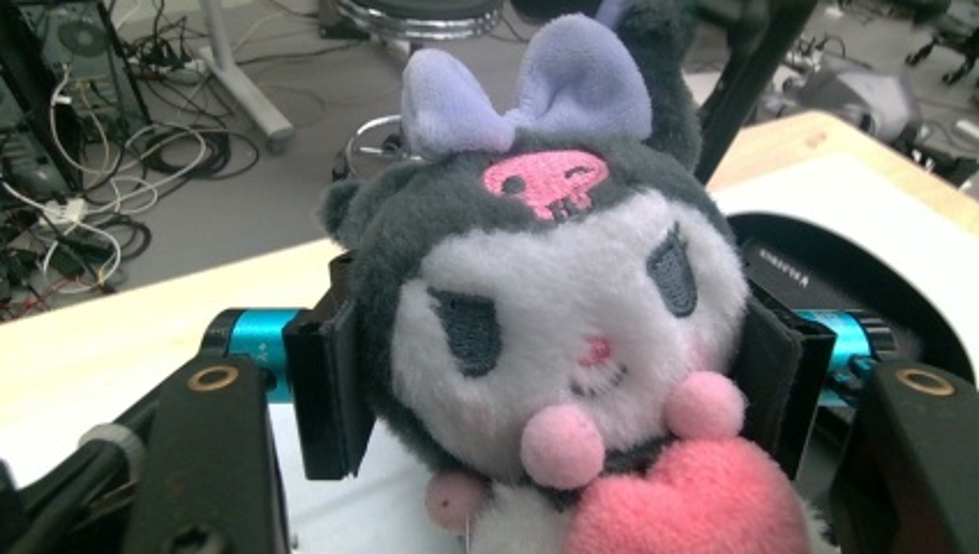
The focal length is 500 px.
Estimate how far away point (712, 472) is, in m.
0.067
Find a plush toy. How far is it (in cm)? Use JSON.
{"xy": [548, 280], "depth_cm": 7.4}
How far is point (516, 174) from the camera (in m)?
0.084
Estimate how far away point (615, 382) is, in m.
0.076
